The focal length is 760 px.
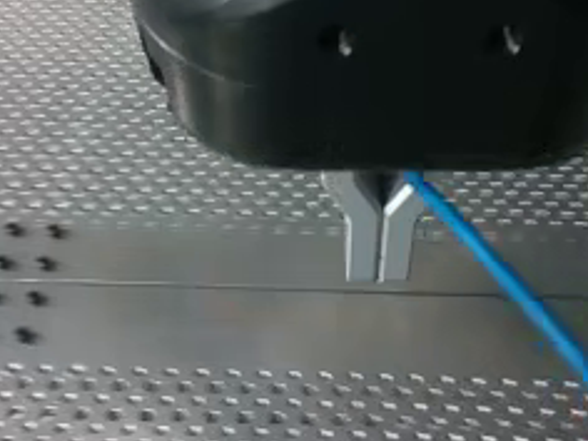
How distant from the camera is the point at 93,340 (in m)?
0.508

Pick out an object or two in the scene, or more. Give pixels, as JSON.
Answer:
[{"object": "blue cable", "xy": [546, 325]}]

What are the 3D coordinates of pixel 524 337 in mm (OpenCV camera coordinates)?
(157, 80, 512)

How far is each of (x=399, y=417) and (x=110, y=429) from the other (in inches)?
7.00

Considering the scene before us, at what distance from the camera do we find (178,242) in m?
0.563

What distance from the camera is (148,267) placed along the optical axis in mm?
548

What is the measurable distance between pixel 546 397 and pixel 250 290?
21.1cm

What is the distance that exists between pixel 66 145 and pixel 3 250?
0.371ft

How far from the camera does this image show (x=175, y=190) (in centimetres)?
59.9

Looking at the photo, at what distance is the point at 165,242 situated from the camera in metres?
0.563

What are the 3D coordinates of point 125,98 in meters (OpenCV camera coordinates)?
(-0.147, -0.107, 0.671)

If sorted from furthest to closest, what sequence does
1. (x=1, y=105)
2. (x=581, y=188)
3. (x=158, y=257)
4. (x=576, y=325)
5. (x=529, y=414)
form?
(x=1, y=105)
(x=581, y=188)
(x=158, y=257)
(x=576, y=325)
(x=529, y=414)

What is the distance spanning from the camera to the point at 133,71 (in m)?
0.695

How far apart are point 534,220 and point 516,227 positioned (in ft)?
0.056

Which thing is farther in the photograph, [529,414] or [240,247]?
[240,247]

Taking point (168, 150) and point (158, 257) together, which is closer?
point (158, 257)

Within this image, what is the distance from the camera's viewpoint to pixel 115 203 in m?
0.589

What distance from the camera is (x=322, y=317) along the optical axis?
521 mm
